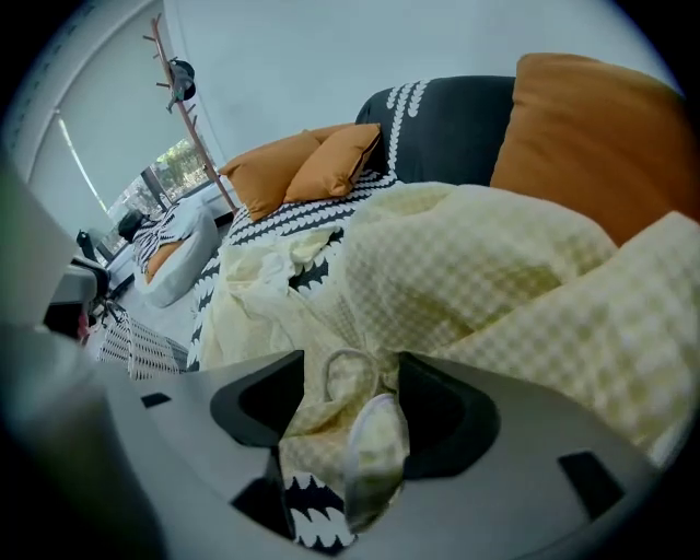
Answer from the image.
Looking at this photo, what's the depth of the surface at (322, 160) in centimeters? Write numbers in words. Thirty-five centimetres
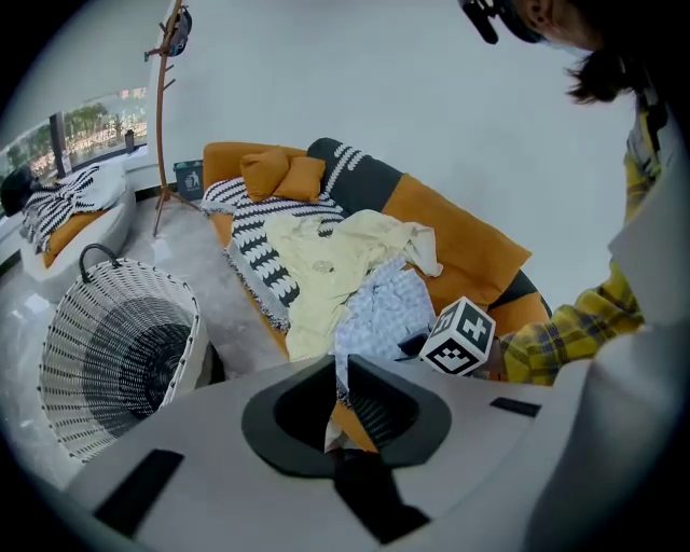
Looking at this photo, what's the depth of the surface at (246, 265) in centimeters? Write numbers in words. Thirty-eight centimetres
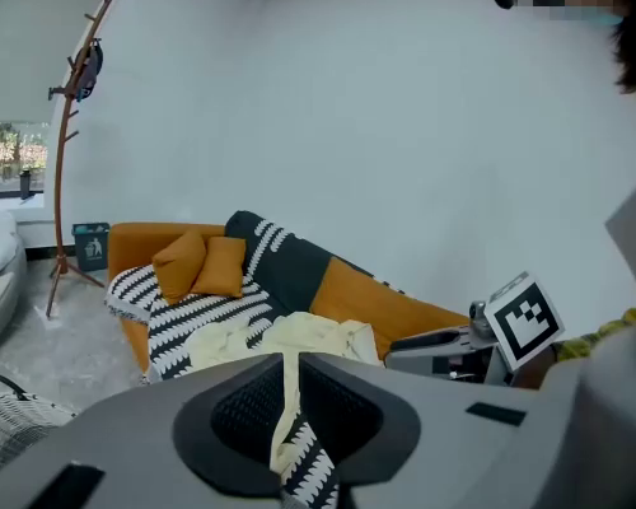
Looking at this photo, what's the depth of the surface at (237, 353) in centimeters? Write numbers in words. Forty-four centimetres
